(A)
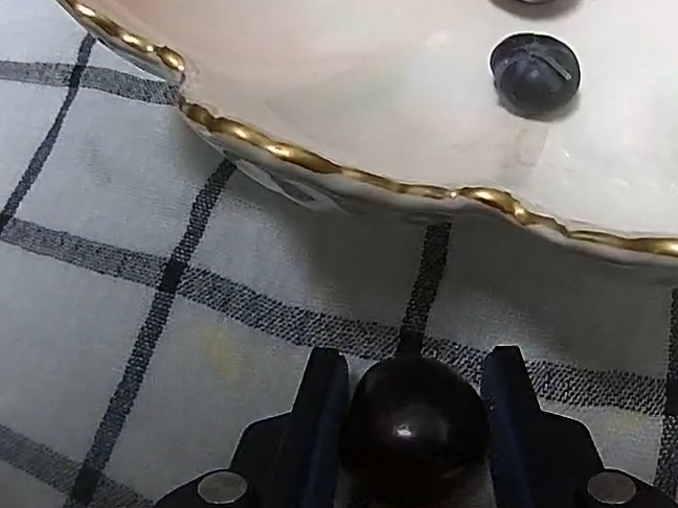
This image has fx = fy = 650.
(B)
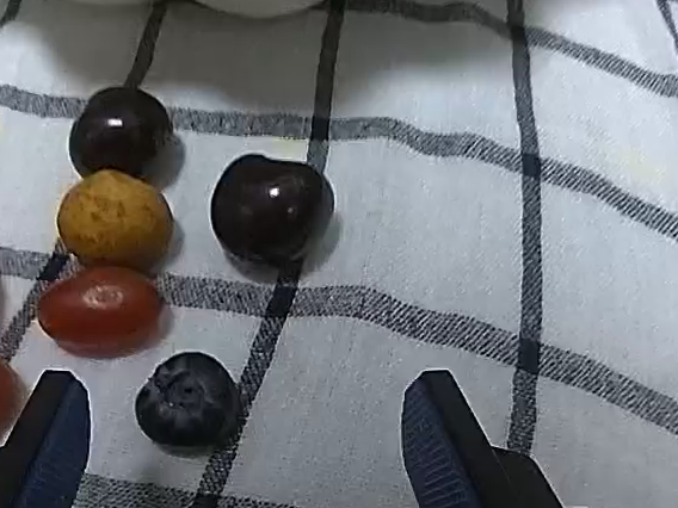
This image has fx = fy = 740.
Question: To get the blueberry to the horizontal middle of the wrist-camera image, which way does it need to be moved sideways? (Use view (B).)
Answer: right

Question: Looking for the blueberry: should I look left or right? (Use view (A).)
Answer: right

